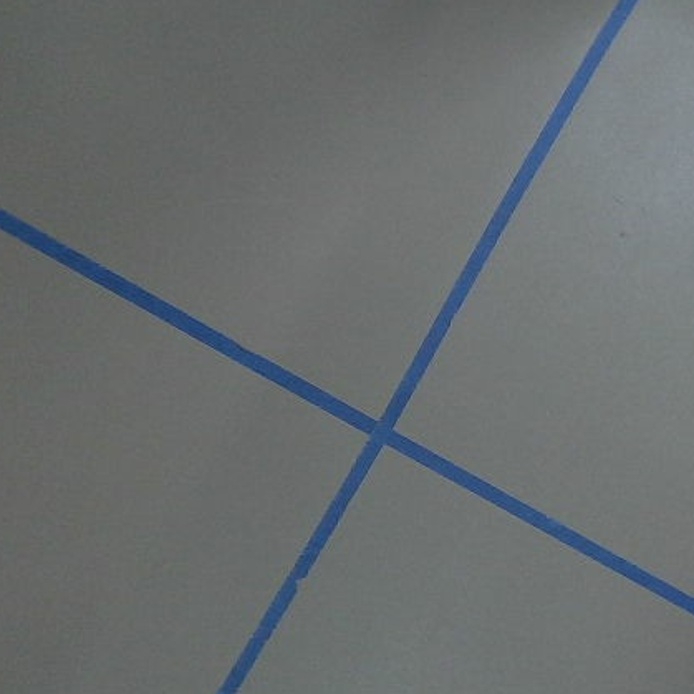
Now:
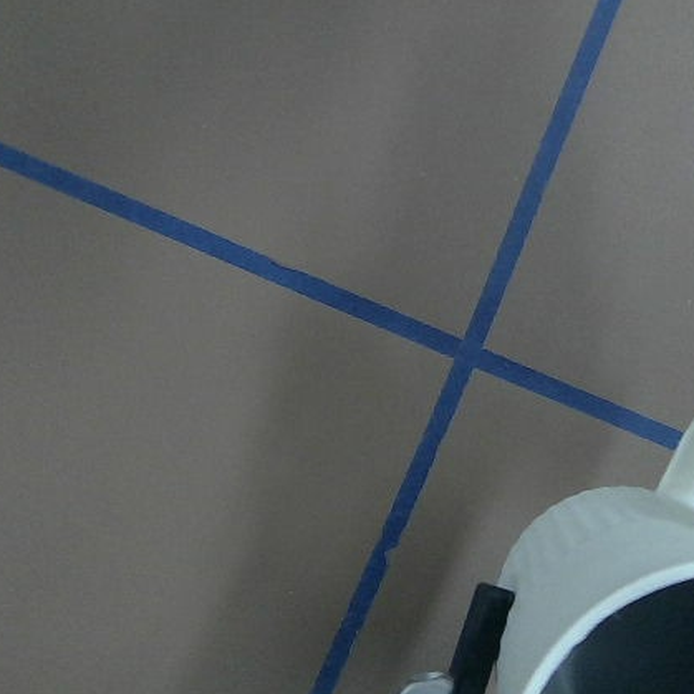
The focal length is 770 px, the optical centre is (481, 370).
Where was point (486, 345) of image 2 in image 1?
[395, 428]
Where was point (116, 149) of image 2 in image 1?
[122, 242]
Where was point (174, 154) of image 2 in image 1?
[170, 252]
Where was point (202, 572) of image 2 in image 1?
[144, 585]
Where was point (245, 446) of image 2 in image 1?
[195, 487]
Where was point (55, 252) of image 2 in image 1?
[57, 315]
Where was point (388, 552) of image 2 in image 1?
[298, 581]
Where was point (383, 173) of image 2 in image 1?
[334, 289]
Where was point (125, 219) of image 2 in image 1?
[121, 297]
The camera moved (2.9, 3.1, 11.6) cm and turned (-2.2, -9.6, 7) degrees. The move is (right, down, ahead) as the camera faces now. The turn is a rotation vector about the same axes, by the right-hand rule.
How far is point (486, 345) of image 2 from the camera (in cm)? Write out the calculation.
In image 1: (395, 428)
Lens distortion: small
Without the rotation = (395, 428) rotated by (2.2, 9.6, -7) degrees = (530, 400)
Shift in y = 400 - 345 = 55 px
Pixels from centre = 400 - 370 = 30 px
Depth = (focal length × move down - pixels from centre × move ahead) / shift = (770 × 3.1 - 30 × 11.6) / 55 = (2387 - 348) / 55 = 2039 / 55 = 37.1 cm
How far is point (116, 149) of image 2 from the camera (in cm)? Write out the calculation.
In image 1: (122, 242)
Lens distortion: small
Without the rotation = (122, 242) rotated by (2.2, 9.6, -7) degrees = (254, 255)
Shift in x = 254 - 116 = 138 px
Pixels from centre = 254 - 481 = -227 px
Depth = (focal length × move right - pixels from centre × move ahead) / shift = (770 × 2.9 - (-227) × 11.6) / 138 = (2233 - (-2633.2)) / 138 = 4866.2 / 138 = 35.3 cm
